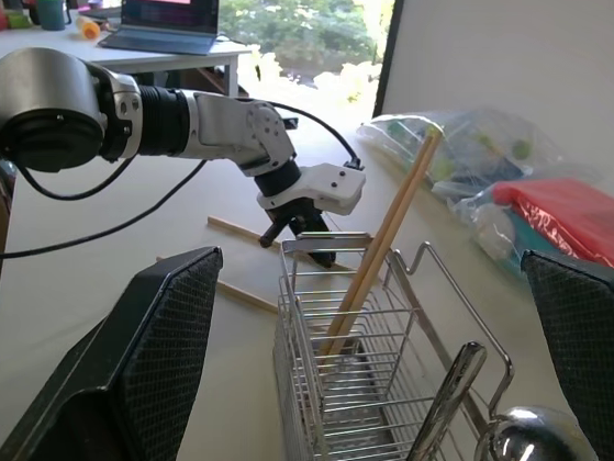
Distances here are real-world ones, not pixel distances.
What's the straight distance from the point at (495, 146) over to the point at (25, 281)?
71.2 cm.

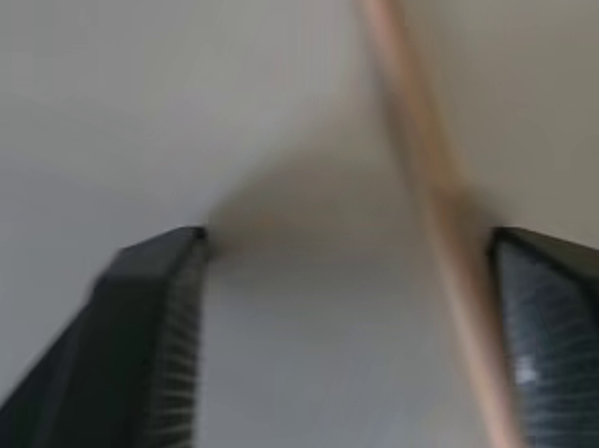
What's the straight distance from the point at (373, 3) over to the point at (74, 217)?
4.7 cm.

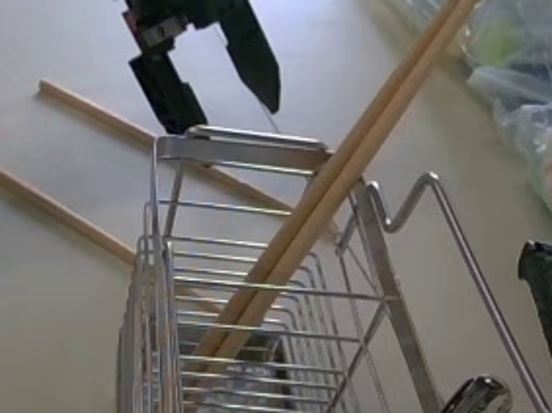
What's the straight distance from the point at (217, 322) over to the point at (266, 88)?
20.0 cm.

